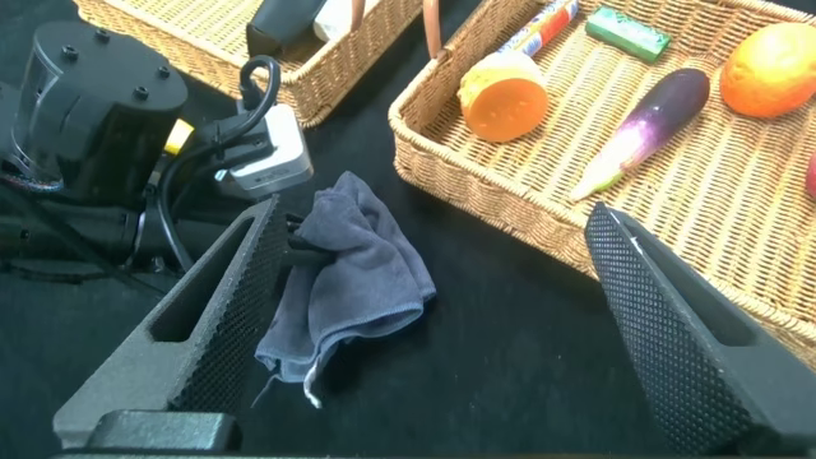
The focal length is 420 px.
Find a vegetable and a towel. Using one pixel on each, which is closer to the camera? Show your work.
Vegetable: at (676, 100), depth ≈ 35.8 cm
Towel: at (358, 297), depth ≈ 31.5 cm
Compare the depths: 31.5 < 35.8
Closer to the camera: towel
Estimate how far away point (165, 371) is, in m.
0.072
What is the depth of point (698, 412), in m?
0.080
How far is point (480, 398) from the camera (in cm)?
30.2
